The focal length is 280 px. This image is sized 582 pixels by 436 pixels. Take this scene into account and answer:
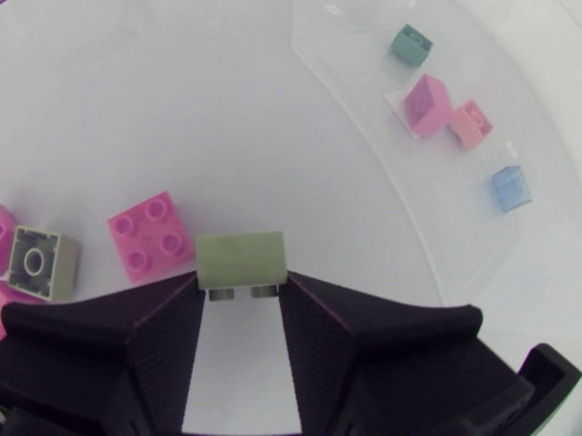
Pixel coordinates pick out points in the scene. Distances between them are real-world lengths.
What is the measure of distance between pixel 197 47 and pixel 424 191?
18.5 centimetres

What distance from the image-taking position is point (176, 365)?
6.5 cm

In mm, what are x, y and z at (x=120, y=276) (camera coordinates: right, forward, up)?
(-80, 112, -30)

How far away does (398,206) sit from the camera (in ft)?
0.515

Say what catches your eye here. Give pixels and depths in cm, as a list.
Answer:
- bricks (150, 235): 10.4 cm

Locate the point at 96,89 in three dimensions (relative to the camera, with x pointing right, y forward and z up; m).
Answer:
(-0.127, 0.135, 0.087)

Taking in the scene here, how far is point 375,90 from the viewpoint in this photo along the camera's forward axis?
0.598 ft

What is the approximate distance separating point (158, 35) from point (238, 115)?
0.105m

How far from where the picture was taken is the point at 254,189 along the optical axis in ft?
0.458

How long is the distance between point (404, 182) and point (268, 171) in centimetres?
8.6

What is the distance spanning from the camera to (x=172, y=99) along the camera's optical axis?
14.4cm

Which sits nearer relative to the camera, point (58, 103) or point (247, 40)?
point (58, 103)

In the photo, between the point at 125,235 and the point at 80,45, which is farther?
the point at 80,45

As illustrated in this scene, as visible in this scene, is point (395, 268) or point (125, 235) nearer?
point (125, 235)

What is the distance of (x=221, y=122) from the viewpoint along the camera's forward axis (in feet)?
0.482

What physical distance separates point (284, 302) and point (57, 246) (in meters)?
0.099

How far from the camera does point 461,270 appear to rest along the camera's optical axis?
156 millimetres

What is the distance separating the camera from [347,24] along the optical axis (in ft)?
0.675
